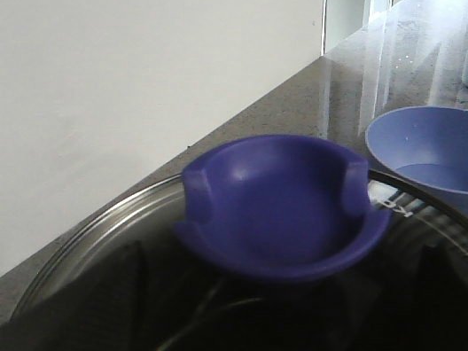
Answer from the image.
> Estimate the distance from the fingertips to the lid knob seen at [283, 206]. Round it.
2 cm.
